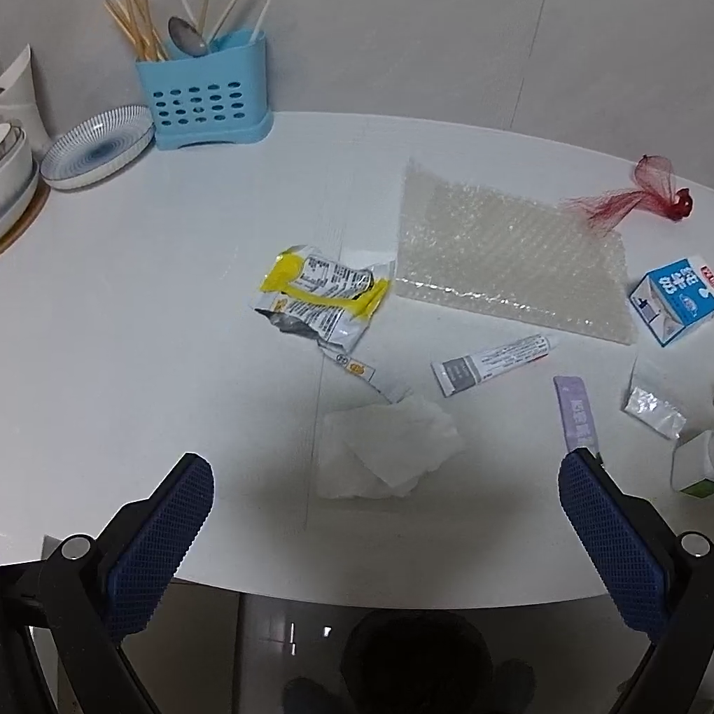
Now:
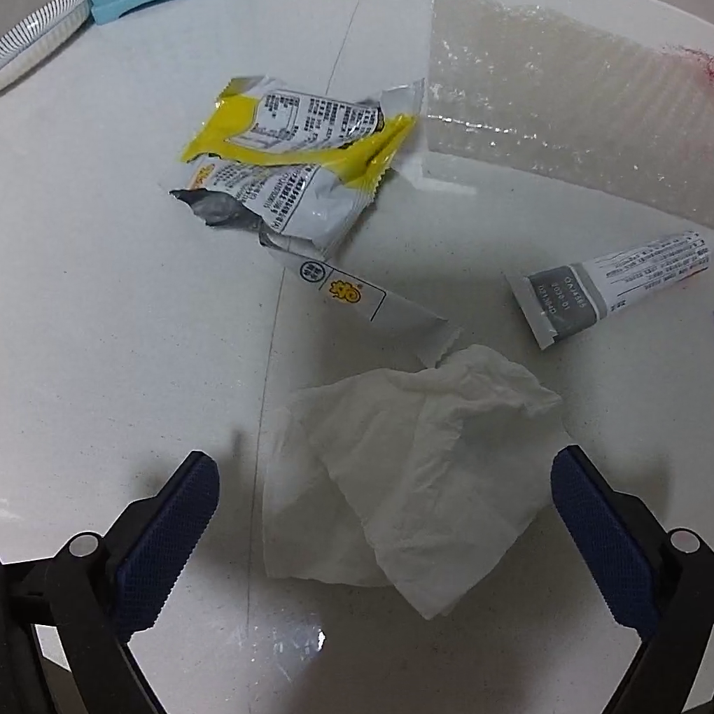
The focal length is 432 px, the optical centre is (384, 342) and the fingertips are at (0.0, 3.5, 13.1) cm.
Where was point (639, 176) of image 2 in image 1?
[515, 304]
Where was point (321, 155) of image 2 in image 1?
[343, 301]
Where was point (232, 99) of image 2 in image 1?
[287, 255]
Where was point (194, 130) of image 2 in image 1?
[266, 273]
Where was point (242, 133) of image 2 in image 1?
[295, 279]
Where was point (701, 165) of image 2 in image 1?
[562, 289]
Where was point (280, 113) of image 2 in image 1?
[317, 269]
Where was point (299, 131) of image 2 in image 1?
[328, 282]
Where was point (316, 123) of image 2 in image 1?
[337, 279]
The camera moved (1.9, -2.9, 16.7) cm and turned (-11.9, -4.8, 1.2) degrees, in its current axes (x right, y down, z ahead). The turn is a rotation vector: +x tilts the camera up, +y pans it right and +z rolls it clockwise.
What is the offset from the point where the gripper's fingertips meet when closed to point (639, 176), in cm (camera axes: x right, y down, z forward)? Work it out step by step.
Same point in image 1: (515, 304)
Lens distortion: too large to triangulate
Estimated depth ≈ 17.2 cm
Right of the camera ≈ 12.4 cm
Down from the camera ≈ -8.0 cm
Offset = (right, down, depth) − fingertips = (12.4, -8.0, 17.2) − (0.0, 3.5, 13.1) = (12.4, -11.5, 4.1) cm
Between the fingers? no
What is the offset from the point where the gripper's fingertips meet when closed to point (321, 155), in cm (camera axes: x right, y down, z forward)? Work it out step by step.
Same point in image 1: (343, 301)
Lens distortion: too large to triangulate
Estimated depth ≈ 14.3 cm
Right of the camera ≈ -2.2 cm
Down from the camera ≈ -6.7 cm
Offset = (right, down, depth) − fingertips = (-2.2, -6.7, 14.3) − (0.0, 3.5, 13.1) = (-2.2, -10.2, 1.2) cm
Between the fingers? no
